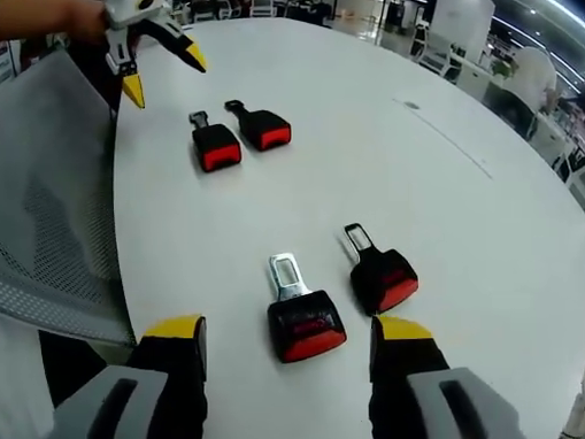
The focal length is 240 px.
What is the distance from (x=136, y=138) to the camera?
31.7 cm

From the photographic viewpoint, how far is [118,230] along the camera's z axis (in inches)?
8.39

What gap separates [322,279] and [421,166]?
272 mm

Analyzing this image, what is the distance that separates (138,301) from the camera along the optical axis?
17.3cm

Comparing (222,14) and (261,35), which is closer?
(261,35)

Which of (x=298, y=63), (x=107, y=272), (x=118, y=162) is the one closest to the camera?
(x=107, y=272)

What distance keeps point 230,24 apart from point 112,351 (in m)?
1.595

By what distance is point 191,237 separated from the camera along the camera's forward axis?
22.2 centimetres

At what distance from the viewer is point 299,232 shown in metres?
0.242

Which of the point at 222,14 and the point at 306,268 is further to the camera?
the point at 222,14

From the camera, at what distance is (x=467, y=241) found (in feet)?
0.867

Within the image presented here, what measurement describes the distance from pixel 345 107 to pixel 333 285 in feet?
1.239

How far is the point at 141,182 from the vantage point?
26.0 centimetres

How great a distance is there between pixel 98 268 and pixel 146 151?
18.8 cm

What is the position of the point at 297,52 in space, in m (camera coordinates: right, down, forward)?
(0.024, -0.553, 0.674)

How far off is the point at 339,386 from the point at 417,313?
101 millimetres

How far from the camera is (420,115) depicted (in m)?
0.504

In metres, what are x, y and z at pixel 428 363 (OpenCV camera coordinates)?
(0.049, 0.050, 0.065)

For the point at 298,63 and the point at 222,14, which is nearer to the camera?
the point at 298,63

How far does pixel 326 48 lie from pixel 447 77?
7.937ft

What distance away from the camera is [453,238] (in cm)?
26.4

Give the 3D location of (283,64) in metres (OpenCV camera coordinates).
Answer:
(-0.019, -0.418, 0.568)

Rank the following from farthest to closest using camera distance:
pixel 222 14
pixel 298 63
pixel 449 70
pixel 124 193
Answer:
pixel 222 14 → pixel 449 70 → pixel 298 63 → pixel 124 193
